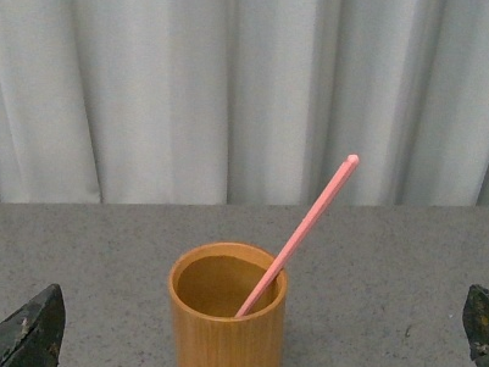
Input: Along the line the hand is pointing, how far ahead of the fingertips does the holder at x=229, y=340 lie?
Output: Around 14.5 centimetres to go.
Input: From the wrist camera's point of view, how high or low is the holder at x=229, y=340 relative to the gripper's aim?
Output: You need 17.1 centimetres down.
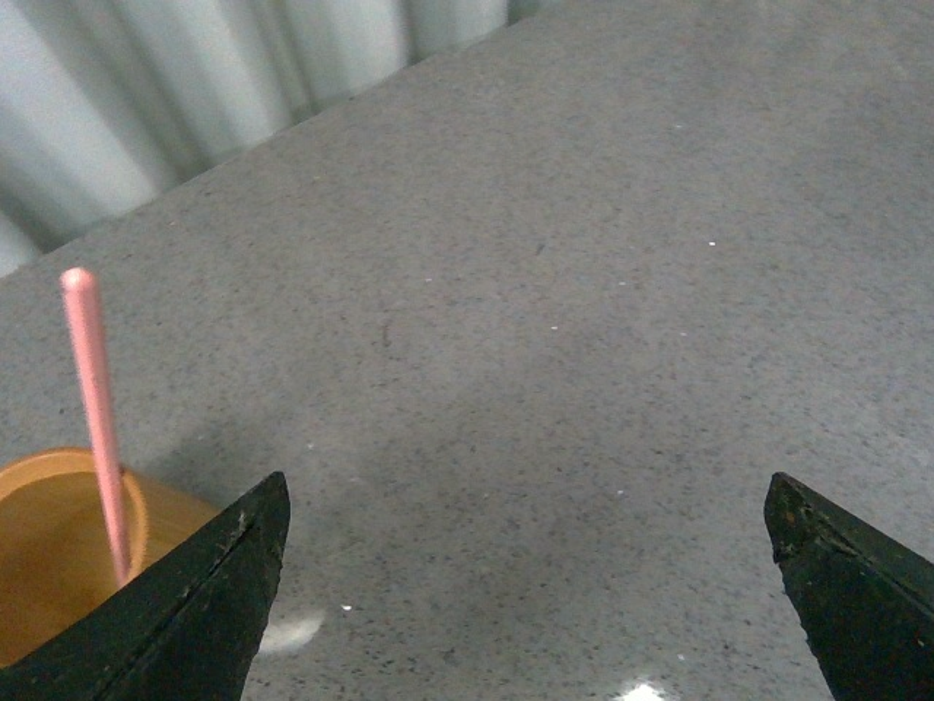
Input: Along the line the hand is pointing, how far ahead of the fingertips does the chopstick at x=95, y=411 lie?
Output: Around 7.2 centimetres to go.
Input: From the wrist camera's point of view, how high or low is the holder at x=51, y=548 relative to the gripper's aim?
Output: You need 12.5 centimetres down.
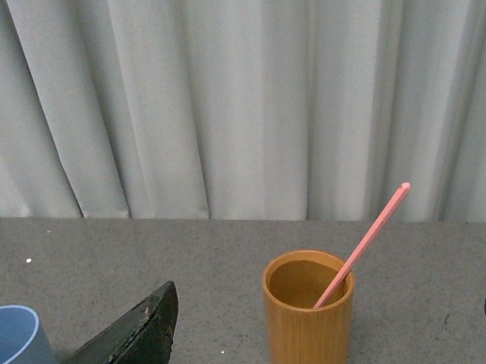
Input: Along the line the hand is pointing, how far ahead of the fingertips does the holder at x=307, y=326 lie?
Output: Around 14.4 centimetres to go.
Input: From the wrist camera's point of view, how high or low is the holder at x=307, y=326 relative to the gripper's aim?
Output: You need 17.2 centimetres down.
